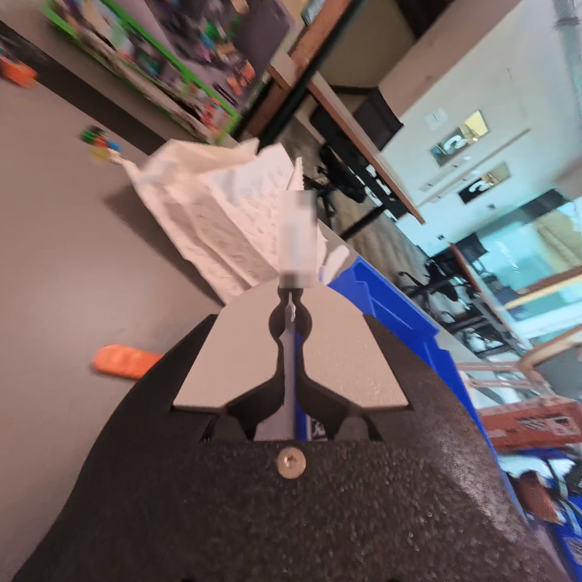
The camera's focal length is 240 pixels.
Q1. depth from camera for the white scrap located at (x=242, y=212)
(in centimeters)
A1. 24.2

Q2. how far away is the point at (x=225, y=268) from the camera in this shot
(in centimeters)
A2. 23.5

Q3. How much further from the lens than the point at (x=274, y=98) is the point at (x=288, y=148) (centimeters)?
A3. 80.0

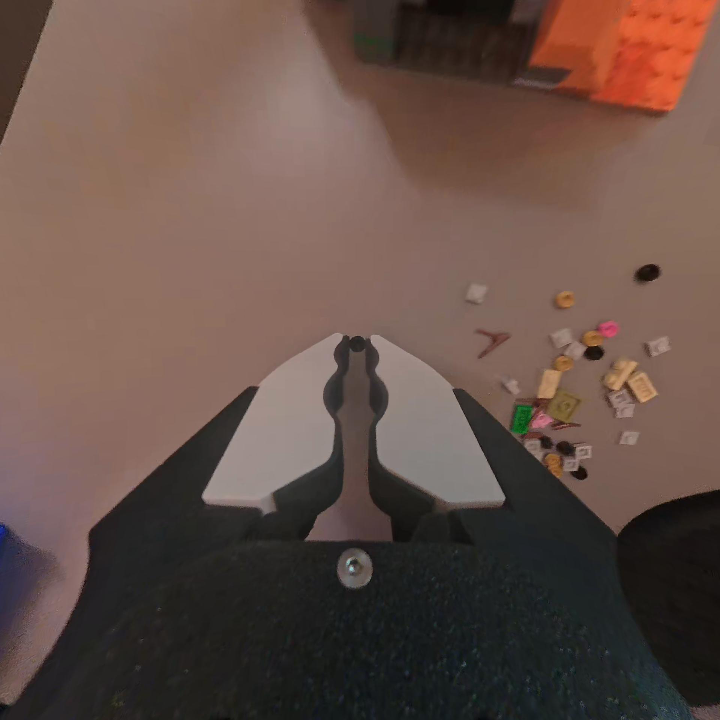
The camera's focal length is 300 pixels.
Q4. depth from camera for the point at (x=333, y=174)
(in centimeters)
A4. 13.6

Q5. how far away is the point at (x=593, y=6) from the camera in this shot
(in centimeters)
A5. 9.0

